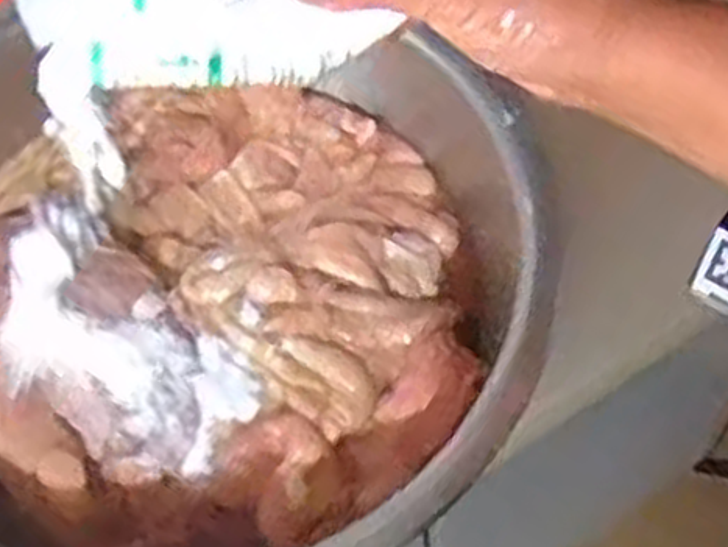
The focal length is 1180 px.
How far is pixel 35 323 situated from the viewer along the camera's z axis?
592mm

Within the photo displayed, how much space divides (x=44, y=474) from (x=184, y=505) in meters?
0.069

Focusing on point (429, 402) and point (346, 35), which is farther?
point (429, 402)

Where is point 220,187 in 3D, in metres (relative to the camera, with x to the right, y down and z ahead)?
(-0.082, -0.049, 0.680)

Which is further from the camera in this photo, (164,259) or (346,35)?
(164,259)

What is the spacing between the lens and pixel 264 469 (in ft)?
1.989

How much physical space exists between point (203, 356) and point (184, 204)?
99 mm

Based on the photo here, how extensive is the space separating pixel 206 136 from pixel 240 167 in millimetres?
32

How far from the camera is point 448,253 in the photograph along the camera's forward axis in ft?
2.179

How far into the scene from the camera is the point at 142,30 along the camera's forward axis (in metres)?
0.434

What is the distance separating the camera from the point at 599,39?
0.400 m

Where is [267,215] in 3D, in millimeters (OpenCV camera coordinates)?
(-54, -33, 666)

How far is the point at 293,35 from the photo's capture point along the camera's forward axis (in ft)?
1.475

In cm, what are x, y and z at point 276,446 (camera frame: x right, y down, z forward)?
(-4.4, 8.8, 61.2)

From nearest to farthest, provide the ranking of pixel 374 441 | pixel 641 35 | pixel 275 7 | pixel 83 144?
pixel 641 35, pixel 275 7, pixel 83 144, pixel 374 441

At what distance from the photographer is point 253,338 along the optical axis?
625 mm

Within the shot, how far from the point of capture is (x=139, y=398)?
59.6 cm

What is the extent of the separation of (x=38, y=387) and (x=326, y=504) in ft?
0.509

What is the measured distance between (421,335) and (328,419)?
6.7cm

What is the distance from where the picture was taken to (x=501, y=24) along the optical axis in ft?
1.343

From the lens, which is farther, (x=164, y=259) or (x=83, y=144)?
(x=164, y=259)

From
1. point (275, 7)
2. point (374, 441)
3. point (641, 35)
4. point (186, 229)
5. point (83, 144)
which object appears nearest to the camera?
point (641, 35)

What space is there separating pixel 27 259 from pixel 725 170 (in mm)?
330
